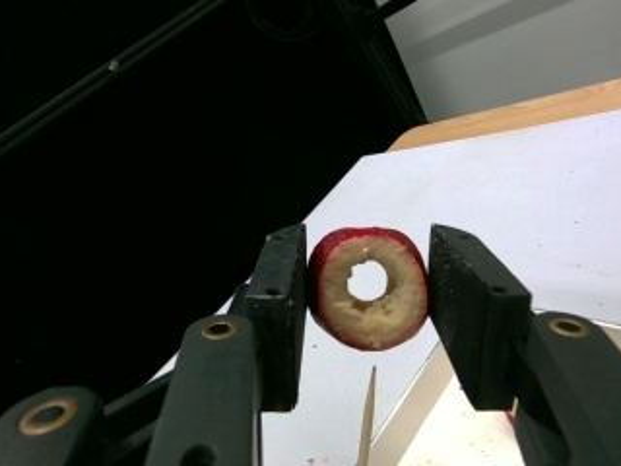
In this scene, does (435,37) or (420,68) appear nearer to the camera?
(435,37)

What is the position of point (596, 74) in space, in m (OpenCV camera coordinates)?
(0.852, -0.470, 1.199)

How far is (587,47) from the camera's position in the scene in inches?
46.73

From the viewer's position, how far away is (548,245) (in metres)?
0.273

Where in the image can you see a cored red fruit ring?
(348, 315)

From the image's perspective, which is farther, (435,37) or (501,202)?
(435,37)

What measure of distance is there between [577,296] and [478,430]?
0.313ft

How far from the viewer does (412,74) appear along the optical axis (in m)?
1.556

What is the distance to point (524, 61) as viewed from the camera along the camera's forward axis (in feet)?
4.277

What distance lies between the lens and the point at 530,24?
1.249 m

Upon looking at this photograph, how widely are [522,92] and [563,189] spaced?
1245 mm

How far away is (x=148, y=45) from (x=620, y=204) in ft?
3.393

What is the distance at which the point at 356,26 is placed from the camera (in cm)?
121.5

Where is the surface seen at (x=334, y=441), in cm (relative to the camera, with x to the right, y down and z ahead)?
(1.6, 13.1, 26.3)

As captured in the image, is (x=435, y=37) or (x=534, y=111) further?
(x=435, y=37)

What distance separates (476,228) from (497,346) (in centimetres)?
28.4

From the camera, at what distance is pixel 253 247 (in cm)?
118.2

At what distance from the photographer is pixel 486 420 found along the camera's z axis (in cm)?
20.8
